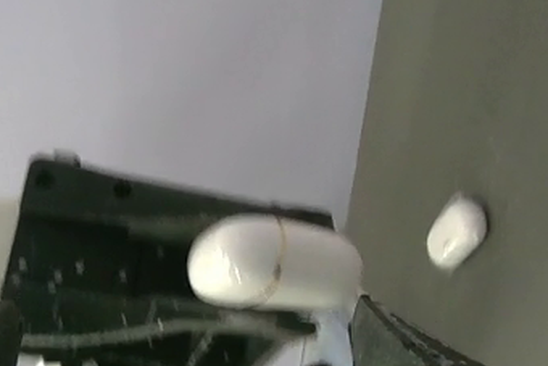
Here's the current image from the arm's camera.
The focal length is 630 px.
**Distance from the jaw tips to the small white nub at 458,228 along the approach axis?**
9.5 in.

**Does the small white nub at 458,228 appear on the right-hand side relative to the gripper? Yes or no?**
Yes.

